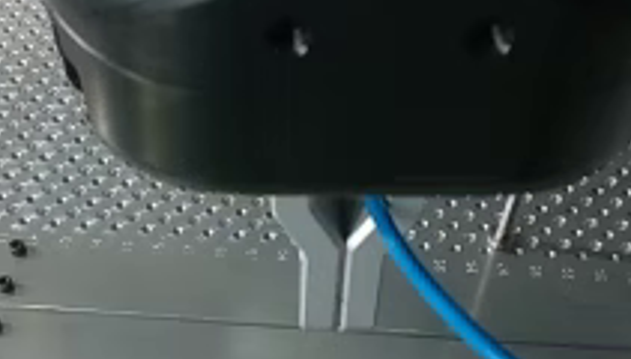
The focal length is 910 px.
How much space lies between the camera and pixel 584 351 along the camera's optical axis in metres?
0.536

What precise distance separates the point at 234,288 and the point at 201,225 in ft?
0.188

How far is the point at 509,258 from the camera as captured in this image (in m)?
0.584

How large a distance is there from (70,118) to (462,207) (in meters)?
0.286

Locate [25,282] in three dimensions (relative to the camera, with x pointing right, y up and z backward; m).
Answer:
(-0.178, -0.063, -0.546)

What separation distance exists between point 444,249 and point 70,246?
9.41 inches

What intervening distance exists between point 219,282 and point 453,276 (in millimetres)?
146

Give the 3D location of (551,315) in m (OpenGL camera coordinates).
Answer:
(0.143, -0.083, -0.554)

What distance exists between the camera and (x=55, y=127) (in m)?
0.649

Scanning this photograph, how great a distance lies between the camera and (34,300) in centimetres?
53.7

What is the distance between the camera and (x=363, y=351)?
0.526 meters

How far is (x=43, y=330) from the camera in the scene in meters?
0.522

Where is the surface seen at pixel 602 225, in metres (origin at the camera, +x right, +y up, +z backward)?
(0.189, -0.031, -0.610)

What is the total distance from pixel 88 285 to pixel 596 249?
0.324m

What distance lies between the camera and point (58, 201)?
1.959 ft

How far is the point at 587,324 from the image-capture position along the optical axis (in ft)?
1.807

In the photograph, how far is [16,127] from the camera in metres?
0.647
